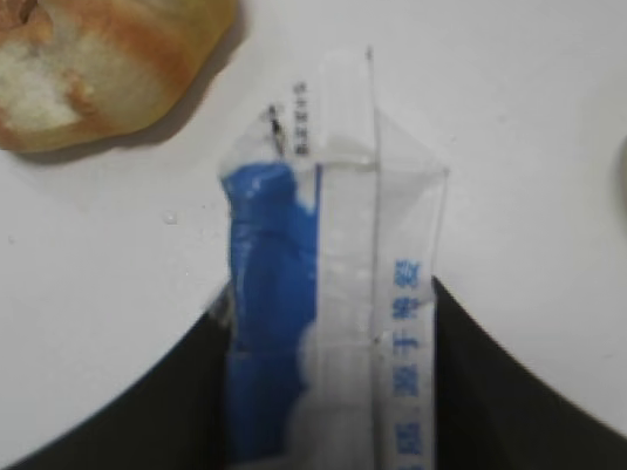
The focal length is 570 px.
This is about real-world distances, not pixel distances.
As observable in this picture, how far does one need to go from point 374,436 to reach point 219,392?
2.3 centimetres

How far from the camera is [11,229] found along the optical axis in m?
0.201

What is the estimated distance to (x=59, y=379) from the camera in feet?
0.625

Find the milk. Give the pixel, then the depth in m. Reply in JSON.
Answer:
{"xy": [331, 217], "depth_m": 0.084}

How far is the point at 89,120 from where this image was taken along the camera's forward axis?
181 mm

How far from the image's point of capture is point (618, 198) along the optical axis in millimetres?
177

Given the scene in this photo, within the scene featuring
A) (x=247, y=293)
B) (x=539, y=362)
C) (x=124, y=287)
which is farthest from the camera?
(x=124, y=287)

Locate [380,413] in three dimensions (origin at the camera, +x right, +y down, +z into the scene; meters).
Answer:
(0.010, 0.026, 0.086)

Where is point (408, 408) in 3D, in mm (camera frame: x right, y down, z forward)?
(14, 26, 87)

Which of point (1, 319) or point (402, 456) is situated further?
point (1, 319)

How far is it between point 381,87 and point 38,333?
0.456 ft

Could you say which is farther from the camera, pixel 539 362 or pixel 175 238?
pixel 175 238

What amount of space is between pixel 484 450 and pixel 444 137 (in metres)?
0.134

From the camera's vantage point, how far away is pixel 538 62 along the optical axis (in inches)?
7.38

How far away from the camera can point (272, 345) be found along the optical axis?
0.083 meters

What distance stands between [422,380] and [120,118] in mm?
134

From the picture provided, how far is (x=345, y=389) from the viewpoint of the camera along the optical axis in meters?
0.084

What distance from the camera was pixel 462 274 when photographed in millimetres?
180
